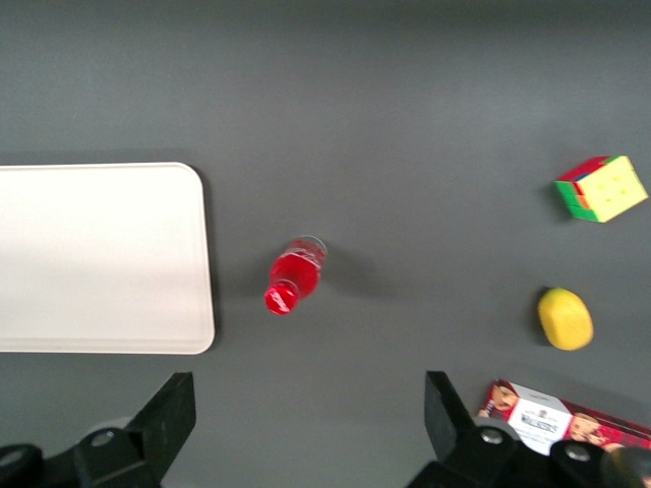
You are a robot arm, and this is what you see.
<question>Can you tell how far the whole yellow fruit seen at x=565, y=318 is from the camera? (in cm) Number only.</question>
<answer>48</answer>
<question>Which one is less deep in the scene, the red cookie box seen at x=565, y=419 or the coke bottle seen at x=293, y=278?</question>
<answer>coke bottle</answer>
<question>how far is it the red cookie box seen at x=565, y=419 to the whole yellow fruit seen at x=565, y=318
(in cm) Number only.</question>
<answer>15</answer>
<question>Work out how far the coke bottle seen at x=293, y=278 is from the spot at x=381, y=228. (in cm) Number only.</question>
<answer>18</answer>
<question>Give the depth of the spot at x=196, y=329 relative to the camera. (in cm) Number only.</question>
<answer>55</answer>
<question>depth check: the spot at x=590, y=214 vs the spot at x=420, y=311, which is farther</question>
<answer>spot at x=420, y=311</answer>
<question>Give me the range from the camera to the spot at x=628, y=399. (in cm) Number only.</question>
<answer>54</answer>
